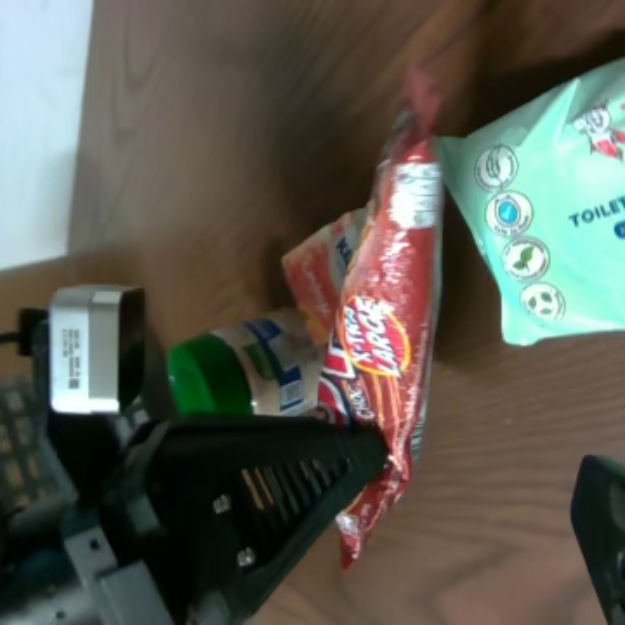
Question: Hey, the gripper's getting a bit close to the red snack bar wrapper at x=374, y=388 — which way should it scoot sideways to back off?
Answer: left

Question: Does 7 inches of forward motion undershoot the red snack bar wrapper, in terms of where the gripper's fingertips end up? (Y/N)
Answer: N

